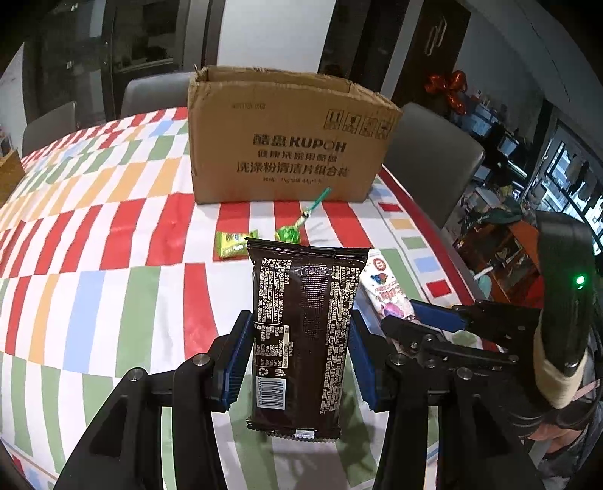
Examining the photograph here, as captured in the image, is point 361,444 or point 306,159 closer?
point 361,444

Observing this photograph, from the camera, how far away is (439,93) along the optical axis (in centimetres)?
182.8

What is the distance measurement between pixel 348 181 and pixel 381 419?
270 millimetres

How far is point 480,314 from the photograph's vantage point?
0.452 ft

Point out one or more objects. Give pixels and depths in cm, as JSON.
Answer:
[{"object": "striped tablecloth", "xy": [113, 264], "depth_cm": 18.8}]

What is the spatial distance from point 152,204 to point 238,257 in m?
0.149

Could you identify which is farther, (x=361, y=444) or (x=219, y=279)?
(x=219, y=279)

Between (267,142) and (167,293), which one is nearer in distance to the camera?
(167,293)

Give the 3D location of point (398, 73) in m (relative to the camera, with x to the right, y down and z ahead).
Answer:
(1.032, -1.848, 1.822)

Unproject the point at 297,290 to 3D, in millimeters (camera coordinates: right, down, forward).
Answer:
(-2, 22, 108)

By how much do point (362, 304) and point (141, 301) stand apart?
212 millimetres

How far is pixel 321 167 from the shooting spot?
26.5 centimetres

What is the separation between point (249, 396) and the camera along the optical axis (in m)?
0.145

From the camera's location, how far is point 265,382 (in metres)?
0.106

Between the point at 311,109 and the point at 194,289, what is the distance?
20.7 centimetres

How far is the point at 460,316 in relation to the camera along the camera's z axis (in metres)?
0.146

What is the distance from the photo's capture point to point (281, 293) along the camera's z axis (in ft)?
0.358

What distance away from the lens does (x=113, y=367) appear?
0.126 metres
